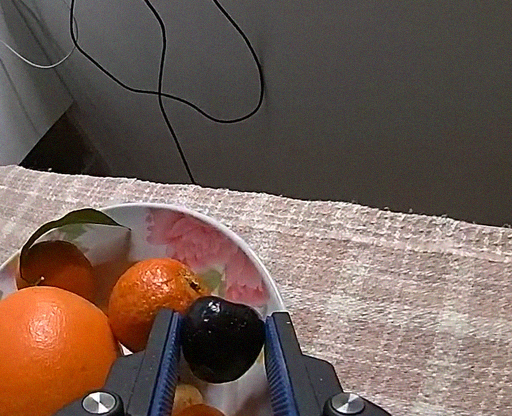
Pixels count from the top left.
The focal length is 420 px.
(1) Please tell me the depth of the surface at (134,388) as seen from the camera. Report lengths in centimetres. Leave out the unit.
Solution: 8
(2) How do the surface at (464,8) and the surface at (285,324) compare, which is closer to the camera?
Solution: surface at (285,324)
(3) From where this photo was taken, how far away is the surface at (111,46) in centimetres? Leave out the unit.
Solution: 54
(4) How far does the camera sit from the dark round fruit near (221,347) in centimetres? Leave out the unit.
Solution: 11
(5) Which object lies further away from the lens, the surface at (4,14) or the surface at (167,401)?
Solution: surface at (4,14)
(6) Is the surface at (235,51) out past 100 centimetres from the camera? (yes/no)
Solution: No
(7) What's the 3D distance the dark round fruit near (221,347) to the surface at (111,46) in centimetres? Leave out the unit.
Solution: 54
